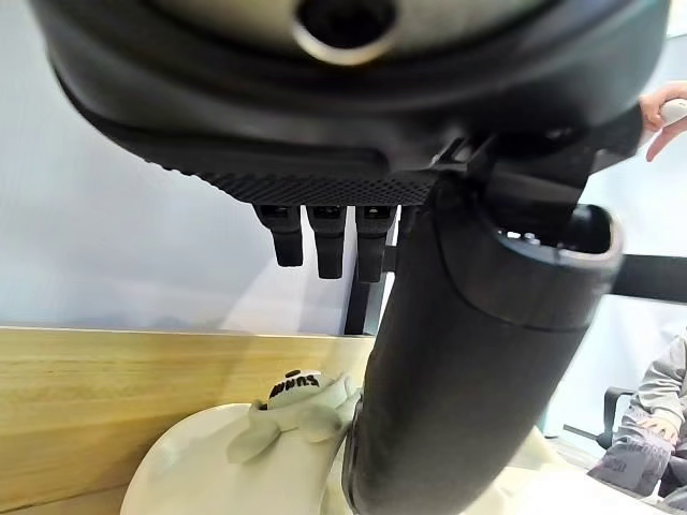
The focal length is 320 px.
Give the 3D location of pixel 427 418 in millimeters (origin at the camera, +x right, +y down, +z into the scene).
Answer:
(15, 32, 71)

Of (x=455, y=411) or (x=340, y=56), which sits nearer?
(x=340, y=56)

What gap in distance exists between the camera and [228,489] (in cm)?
12.8

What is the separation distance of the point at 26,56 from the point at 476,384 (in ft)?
0.746

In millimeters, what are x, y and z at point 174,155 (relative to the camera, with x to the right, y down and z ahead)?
(-31, -20, 56)

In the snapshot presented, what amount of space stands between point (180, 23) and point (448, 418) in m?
0.081

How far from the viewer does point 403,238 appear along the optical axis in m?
0.071

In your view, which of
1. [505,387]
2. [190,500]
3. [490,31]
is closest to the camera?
[490,31]

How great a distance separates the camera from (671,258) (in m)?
0.180

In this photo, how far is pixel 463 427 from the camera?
0.072m

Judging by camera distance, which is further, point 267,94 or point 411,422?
point 411,422

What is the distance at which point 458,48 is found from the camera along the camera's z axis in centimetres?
4.1

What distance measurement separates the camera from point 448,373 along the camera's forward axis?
0.063 m

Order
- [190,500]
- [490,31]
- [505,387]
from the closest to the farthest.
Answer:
[490,31] → [505,387] → [190,500]

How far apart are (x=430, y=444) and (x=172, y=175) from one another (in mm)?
208

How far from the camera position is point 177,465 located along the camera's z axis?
0.462 ft

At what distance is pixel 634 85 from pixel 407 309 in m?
0.048

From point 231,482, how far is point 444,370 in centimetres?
11.5

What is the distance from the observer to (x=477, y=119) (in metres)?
0.047

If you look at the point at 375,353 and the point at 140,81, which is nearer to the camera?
the point at 140,81

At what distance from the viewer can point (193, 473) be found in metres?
0.136

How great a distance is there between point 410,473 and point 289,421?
0.058 meters

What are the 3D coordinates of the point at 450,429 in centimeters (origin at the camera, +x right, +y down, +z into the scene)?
(2.1, 3.5, 7.3)
